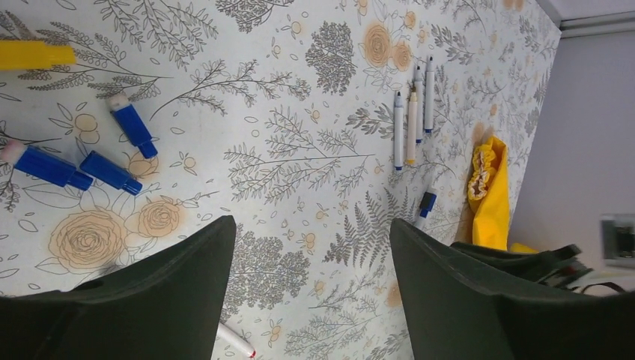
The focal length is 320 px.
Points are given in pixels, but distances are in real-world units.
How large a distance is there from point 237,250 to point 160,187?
0.271 ft

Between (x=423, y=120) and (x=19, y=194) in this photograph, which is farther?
(x=423, y=120)

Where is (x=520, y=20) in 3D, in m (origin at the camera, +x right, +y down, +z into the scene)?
(0.319, -0.257, 0.503)

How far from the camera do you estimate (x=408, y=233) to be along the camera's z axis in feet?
0.401

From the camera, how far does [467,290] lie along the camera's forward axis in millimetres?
75

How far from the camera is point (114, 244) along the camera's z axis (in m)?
0.207

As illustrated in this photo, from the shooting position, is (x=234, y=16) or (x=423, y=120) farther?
(x=423, y=120)

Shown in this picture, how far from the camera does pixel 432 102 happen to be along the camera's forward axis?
15.03 inches

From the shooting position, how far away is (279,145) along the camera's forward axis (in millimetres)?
271

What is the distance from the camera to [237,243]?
265mm

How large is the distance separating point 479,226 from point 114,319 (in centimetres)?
52.7

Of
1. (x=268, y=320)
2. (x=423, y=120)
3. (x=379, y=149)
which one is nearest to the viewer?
(x=268, y=320)

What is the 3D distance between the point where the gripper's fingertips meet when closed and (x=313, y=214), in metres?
0.163

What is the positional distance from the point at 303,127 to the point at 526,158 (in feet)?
1.858

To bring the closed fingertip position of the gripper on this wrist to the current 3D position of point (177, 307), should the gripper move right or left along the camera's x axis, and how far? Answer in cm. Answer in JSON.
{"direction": "left", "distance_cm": 3.7}

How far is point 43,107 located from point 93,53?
1.56 inches

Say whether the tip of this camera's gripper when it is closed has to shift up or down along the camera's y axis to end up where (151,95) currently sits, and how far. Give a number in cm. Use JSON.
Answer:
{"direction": "up", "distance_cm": 7.4}

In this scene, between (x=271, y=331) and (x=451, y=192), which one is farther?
(x=451, y=192)

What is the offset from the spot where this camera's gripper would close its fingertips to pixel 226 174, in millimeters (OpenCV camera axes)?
(-69, -26, 97)

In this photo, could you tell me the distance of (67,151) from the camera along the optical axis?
0.181 meters

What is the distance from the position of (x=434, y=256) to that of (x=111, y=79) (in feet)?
0.654

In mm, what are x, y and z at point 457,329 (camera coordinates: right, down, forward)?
(35, 37, 80)

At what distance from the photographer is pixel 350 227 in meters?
0.351

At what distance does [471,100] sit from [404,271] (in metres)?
0.410

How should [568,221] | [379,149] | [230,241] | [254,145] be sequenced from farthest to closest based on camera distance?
[568,221] > [379,149] > [254,145] > [230,241]

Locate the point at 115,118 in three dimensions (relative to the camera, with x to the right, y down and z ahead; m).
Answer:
(-0.119, -0.038, 0.187)

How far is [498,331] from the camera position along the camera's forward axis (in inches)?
2.45
